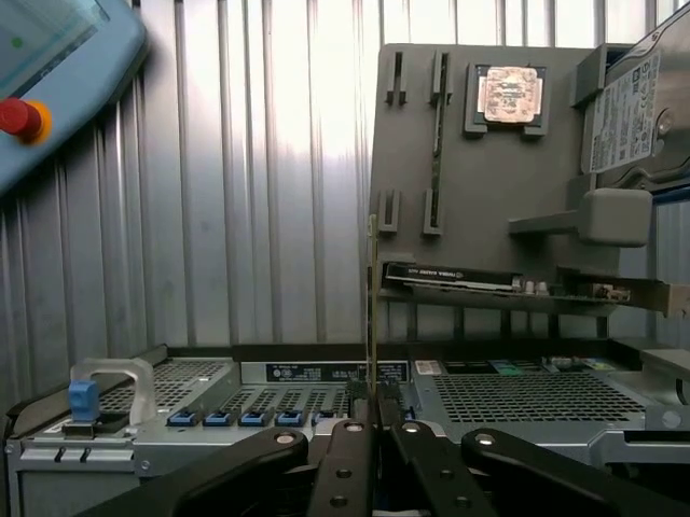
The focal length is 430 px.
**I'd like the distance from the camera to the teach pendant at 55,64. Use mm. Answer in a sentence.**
In camera coordinates, the teach pendant at 55,64 has a depth of 351 millimeters.

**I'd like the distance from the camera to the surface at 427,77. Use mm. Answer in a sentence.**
In camera coordinates, the surface at 427,77 has a depth of 351 millimeters.

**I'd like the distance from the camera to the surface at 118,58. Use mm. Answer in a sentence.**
In camera coordinates, the surface at 118,58 has a depth of 345 millimeters.

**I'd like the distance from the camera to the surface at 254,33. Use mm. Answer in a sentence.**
In camera coordinates, the surface at 254,33 has a depth of 373 millimeters.

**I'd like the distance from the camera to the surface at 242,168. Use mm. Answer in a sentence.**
In camera coordinates, the surface at 242,168 has a depth of 377 millimeters.

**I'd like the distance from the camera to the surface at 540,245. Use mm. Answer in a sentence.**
In camera coordinates, the surface at 540,245 has a depth of 349 millimeters.

